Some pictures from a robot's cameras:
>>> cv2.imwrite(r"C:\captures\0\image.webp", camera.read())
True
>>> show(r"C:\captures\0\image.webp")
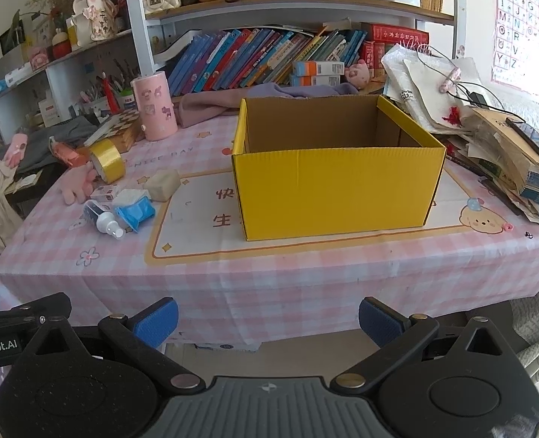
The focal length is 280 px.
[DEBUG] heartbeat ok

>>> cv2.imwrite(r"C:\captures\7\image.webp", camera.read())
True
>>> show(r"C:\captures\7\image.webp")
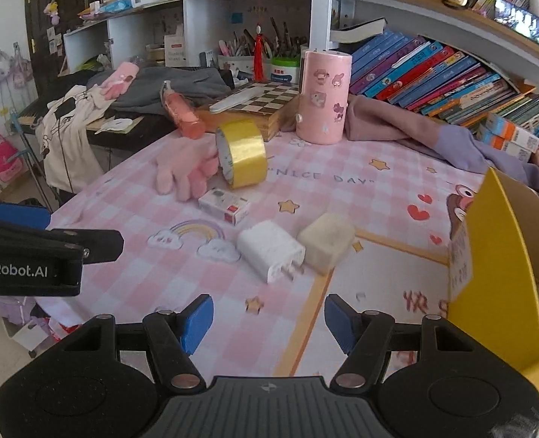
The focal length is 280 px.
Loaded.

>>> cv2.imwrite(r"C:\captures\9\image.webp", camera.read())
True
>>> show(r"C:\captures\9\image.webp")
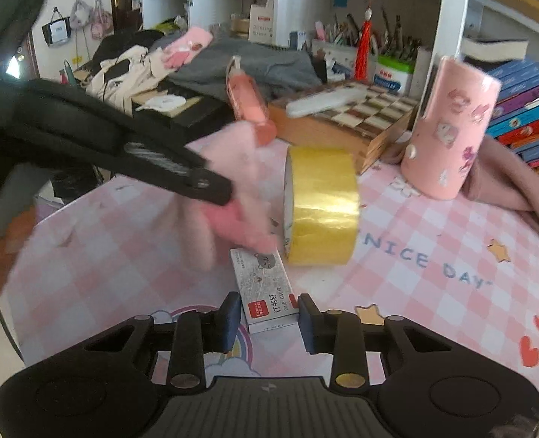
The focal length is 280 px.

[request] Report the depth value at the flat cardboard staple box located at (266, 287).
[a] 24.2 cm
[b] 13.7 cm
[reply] [b]
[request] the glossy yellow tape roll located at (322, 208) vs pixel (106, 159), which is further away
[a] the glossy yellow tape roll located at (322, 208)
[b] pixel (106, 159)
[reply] [a]
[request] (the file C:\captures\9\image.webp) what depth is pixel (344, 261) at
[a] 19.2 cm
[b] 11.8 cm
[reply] [a]
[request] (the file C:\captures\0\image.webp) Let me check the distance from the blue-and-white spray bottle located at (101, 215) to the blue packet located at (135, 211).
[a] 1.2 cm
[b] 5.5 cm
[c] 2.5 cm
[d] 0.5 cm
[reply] [b]
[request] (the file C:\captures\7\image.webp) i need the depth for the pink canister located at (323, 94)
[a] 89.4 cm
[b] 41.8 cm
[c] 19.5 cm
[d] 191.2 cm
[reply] [b]
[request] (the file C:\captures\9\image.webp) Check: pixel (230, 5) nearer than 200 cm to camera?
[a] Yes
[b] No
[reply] [a]
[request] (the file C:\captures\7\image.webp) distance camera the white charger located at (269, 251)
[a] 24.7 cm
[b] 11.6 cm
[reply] [a]
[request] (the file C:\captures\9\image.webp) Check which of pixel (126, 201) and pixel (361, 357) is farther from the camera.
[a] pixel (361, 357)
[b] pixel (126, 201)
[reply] [b]
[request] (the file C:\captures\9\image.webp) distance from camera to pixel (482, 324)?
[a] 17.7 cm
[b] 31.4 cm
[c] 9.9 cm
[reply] [a]
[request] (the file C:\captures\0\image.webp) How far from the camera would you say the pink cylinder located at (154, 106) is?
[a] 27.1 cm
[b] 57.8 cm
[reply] [b]
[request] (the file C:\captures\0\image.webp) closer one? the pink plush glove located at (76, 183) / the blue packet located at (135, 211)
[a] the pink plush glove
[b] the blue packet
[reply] [b]
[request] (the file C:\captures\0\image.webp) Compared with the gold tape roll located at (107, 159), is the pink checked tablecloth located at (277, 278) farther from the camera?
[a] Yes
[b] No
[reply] [b]
